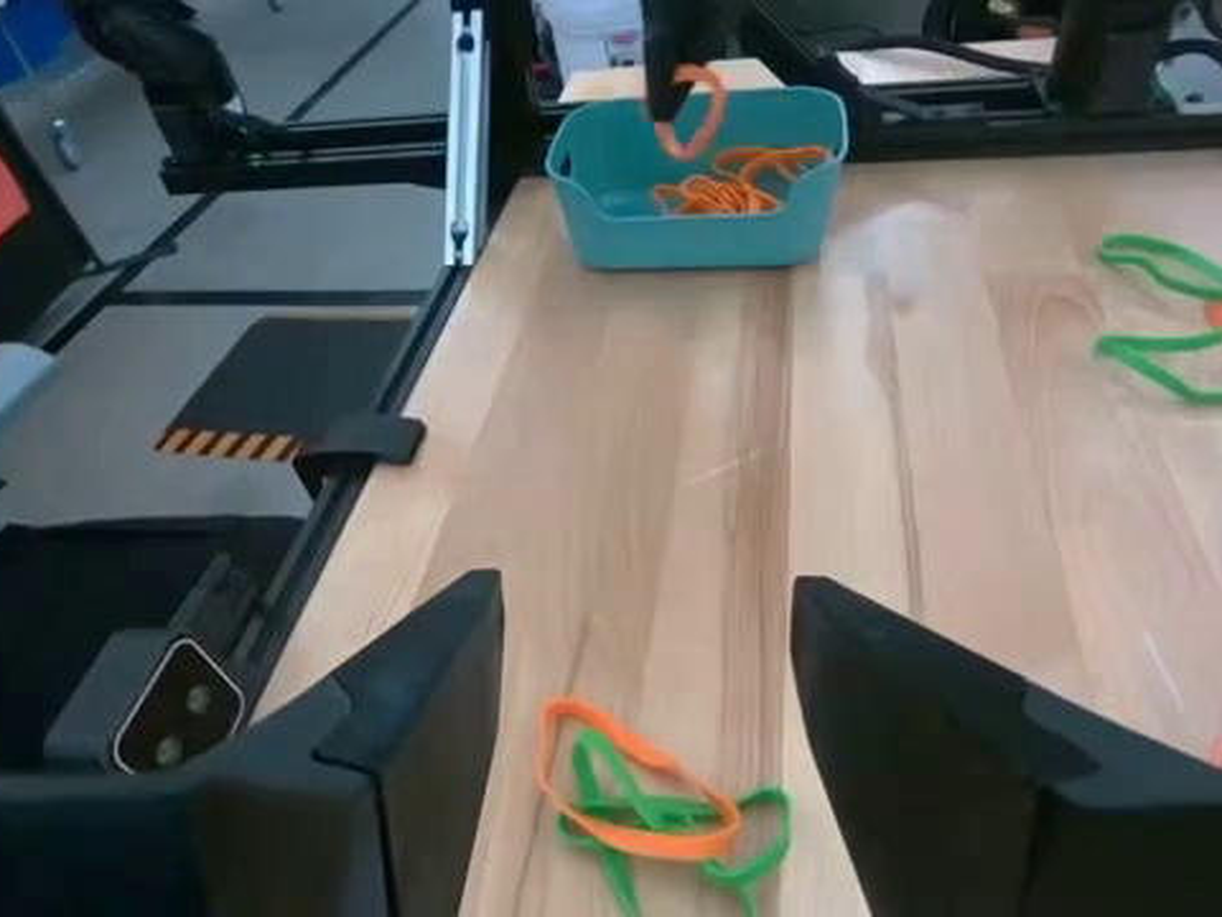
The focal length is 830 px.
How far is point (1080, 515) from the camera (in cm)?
30.3
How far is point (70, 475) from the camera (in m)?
1.71
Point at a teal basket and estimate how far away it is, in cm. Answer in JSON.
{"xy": [609, 161], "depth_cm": 49.6}
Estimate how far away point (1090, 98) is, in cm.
46.9
